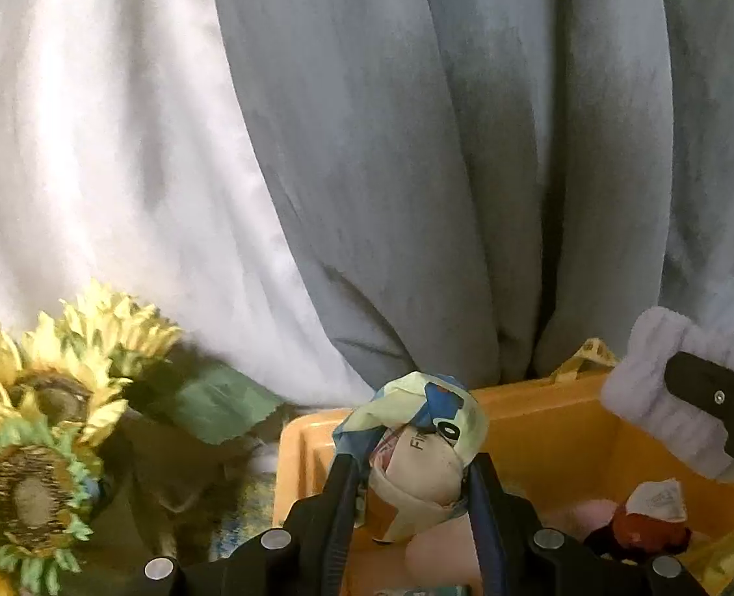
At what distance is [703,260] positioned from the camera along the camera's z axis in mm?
294

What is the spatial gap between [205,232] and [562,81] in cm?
29.5

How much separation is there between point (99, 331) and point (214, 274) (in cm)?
11.7

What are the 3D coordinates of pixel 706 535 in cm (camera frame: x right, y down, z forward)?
(22.0, 14.6, 15.4)

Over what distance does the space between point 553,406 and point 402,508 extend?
0.685 feet

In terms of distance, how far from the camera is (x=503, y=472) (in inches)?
10.96

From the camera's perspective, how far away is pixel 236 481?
344 millimetres

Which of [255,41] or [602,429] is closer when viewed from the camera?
[255,41]

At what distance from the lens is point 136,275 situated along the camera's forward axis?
26.1cm

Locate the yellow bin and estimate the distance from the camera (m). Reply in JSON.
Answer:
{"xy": [546, 414], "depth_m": 0.268}

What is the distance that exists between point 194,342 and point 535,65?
1.097 ft

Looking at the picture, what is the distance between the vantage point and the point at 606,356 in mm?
270

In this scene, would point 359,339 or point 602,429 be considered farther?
point 359,339

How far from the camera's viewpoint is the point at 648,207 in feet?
0.832

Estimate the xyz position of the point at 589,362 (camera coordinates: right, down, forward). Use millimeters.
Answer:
(169, 45, 270)

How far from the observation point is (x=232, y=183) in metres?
0.321

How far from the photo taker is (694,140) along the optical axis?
0.860 feet

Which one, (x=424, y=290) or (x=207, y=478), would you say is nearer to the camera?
(x=424, y=290)
